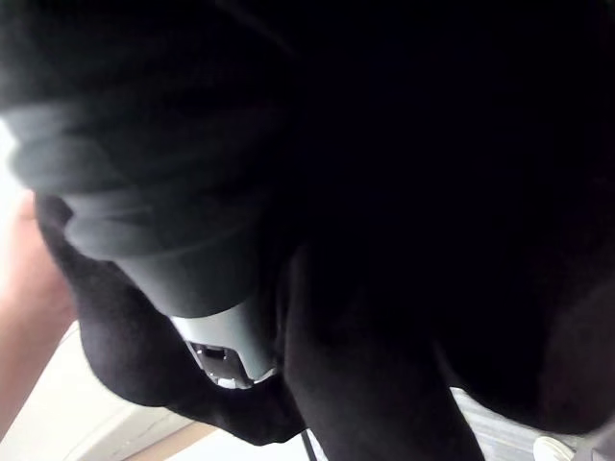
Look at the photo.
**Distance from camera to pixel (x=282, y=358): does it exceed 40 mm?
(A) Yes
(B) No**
(A)

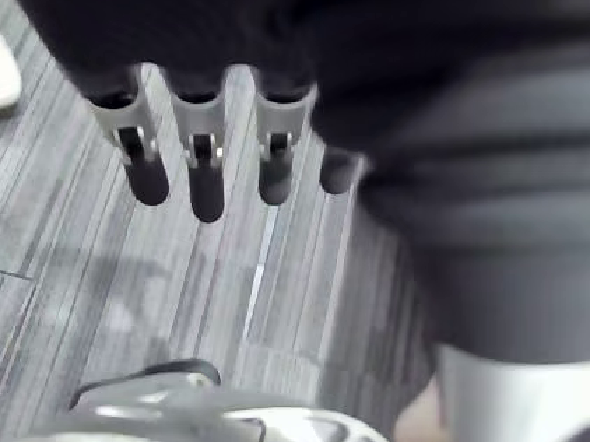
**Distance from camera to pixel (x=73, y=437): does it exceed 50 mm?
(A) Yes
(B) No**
(A)

